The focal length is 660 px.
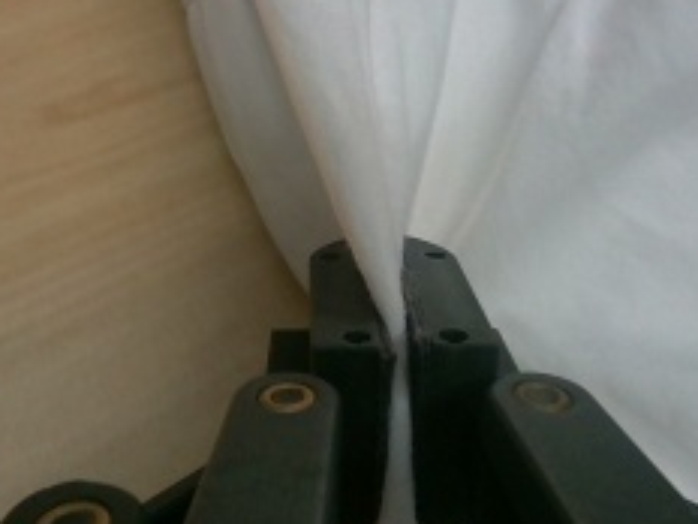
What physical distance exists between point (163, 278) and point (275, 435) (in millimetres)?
62

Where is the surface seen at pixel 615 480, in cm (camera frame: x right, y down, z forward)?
(2.5, 2.0, 6.2)

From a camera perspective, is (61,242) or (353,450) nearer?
(353,450)

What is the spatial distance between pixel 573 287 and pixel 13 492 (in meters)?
0.102

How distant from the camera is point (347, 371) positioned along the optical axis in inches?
3.17

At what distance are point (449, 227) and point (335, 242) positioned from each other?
2.5 centimetres

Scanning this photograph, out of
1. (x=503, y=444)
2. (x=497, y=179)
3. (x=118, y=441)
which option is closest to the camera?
(x=503, y=444)

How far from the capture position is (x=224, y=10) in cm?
13.7

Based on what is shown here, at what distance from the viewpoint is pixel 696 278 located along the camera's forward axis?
128 mm

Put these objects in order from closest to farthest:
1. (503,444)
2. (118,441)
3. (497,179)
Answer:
(503,444)
(118,441)
(497,179)

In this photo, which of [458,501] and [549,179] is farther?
[549,179]

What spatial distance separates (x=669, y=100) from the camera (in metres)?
0.163

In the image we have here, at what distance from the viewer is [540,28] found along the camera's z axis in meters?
0.165

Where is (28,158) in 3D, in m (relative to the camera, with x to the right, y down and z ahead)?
(-0.066, -0.021, 0.131)

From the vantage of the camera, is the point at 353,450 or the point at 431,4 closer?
the point at 353,450

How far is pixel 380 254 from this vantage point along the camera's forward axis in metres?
0.099

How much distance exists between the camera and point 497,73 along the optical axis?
0.501 feet

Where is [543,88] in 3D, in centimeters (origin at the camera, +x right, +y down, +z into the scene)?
(4.5, -4.0, 15.5)

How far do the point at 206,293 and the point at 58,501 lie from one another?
0.209 feet

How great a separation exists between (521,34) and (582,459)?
125 mm

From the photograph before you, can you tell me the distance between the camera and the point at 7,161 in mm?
129

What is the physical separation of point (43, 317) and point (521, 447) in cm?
8.8

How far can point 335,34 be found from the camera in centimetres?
13.4
